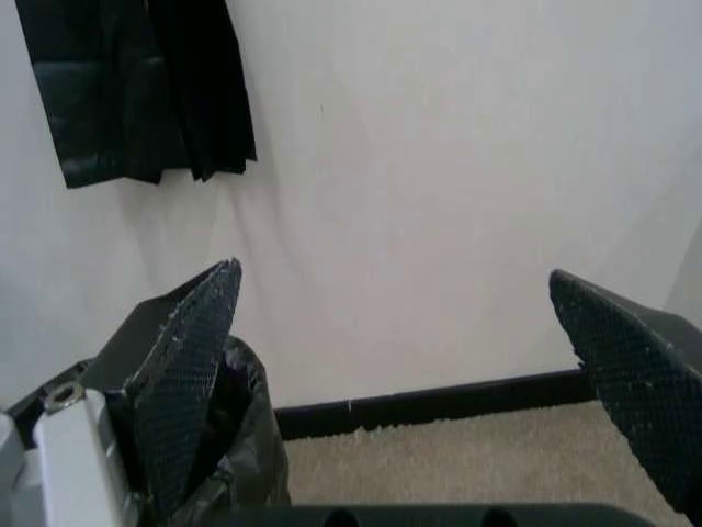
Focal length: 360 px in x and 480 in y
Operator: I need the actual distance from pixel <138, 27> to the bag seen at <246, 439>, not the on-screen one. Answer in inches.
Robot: ~17.0 inches
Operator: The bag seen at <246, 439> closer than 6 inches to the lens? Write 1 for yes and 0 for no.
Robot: 0
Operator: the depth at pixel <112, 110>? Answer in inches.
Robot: ~19.2 inches
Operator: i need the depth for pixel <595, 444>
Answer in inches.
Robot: ~23.7 inches
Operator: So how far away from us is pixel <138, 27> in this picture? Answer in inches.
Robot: ~18.3 inches
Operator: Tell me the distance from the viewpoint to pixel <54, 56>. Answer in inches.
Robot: ~17.2 inches
